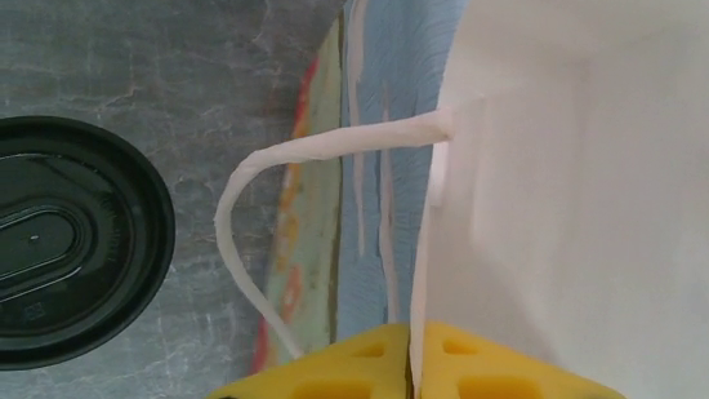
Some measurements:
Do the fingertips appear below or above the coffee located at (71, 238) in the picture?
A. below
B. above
A
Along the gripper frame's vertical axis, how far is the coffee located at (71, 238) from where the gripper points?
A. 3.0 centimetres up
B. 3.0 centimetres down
B
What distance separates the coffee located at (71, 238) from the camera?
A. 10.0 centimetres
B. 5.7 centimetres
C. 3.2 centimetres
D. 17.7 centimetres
D
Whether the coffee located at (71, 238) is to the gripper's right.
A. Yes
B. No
B
